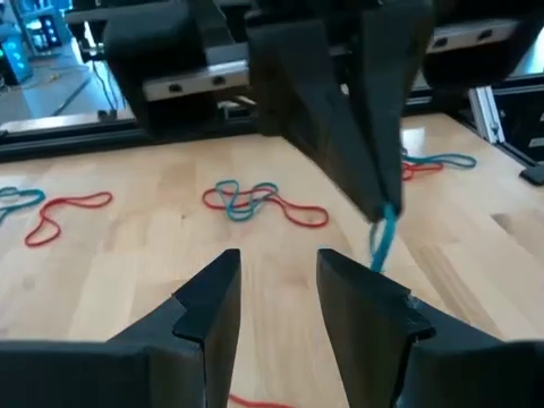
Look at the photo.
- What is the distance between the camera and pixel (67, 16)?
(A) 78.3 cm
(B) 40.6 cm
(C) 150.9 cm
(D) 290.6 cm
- A
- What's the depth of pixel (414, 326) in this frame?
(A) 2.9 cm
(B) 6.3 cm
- B
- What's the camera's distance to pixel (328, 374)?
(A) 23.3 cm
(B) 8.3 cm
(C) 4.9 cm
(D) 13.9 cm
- A
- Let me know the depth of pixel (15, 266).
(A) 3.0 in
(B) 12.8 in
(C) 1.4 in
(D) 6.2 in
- B
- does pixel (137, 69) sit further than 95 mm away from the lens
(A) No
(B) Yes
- B
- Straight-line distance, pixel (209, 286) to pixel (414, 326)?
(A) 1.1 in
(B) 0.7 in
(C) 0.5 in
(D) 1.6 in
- D
